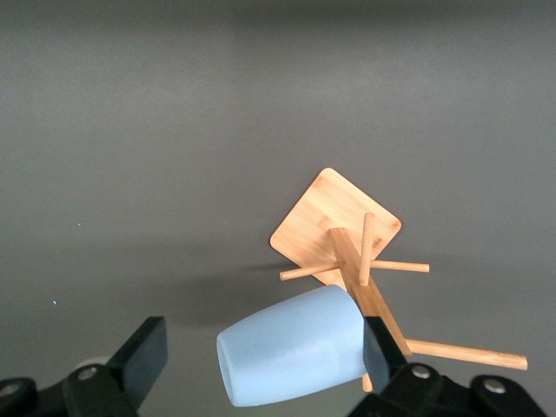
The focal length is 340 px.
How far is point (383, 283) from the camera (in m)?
0.58
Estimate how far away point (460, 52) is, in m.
0.50
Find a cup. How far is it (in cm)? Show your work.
Pixel: (298, 347)
Endpoints: (278, 304), (307, 393)
Apparent span = sqrt((307 - 278)^2 + (393 - 304)^2) = 94 px
Real span ≈ 6.9 cm
Distance from the camera = focal length * real span / apparent span = 340 * 6.9 / 94 = 25.0 cm
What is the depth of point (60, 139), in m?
0.54
